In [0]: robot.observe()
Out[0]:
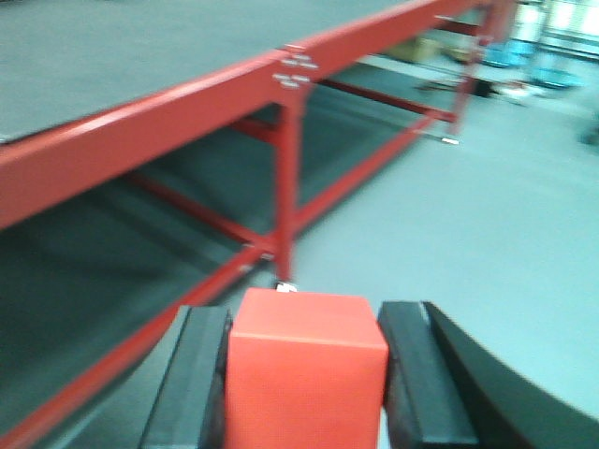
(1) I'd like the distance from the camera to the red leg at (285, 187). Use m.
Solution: 1.22
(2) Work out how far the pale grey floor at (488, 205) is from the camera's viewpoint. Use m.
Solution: 1.86
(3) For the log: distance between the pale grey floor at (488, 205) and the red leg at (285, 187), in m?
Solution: 1.02
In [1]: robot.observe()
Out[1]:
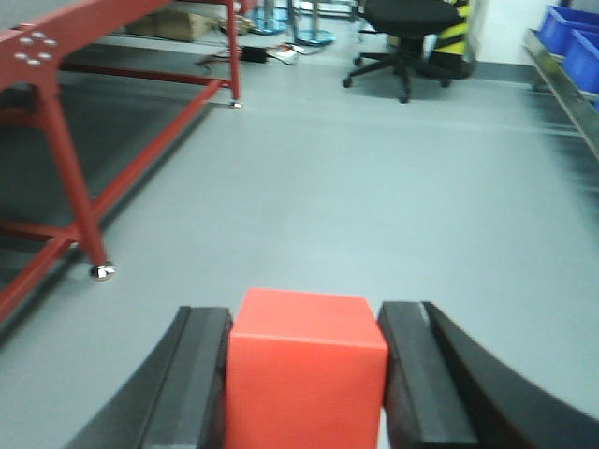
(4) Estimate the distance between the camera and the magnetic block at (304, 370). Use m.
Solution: 0.10
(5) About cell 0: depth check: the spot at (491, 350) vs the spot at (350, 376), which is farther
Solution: spot at (491, 350)
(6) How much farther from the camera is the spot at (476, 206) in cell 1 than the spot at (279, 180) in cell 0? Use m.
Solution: 0.64
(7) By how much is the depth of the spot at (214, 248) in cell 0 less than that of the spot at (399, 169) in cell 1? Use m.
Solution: 0.37
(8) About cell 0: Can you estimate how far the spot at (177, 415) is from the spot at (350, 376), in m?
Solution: 0.04
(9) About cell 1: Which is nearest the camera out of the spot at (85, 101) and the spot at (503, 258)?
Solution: spot at (503, 258)
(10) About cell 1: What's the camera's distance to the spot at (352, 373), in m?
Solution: 0.10
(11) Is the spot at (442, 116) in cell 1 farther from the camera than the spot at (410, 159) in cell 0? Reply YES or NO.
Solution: YES
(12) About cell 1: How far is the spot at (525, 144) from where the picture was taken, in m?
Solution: 2.26
